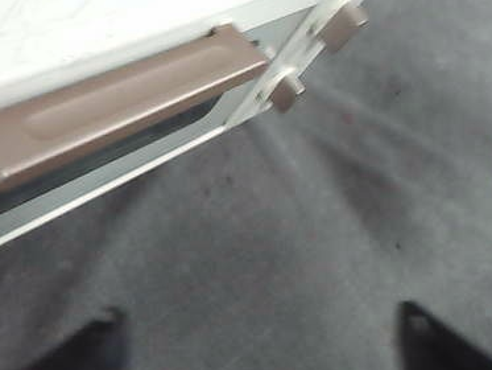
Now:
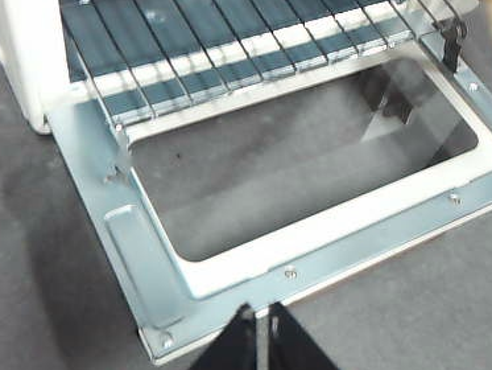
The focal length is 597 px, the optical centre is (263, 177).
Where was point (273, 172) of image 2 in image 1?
hidden
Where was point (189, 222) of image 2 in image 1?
out of view
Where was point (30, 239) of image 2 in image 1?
out of view
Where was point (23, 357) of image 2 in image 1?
out of view
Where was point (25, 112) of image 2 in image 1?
out of view
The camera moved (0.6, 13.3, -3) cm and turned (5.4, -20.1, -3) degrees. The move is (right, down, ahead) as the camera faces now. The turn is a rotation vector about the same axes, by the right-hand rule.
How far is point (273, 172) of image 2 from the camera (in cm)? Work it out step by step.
Same point in image 1: hidden, so can't triangulate
Depth by eye ~ 40.9 cm
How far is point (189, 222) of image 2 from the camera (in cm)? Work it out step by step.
Same point in image 1: out of view, so can't triangulate
Depth by eye ~ 37.7 cm
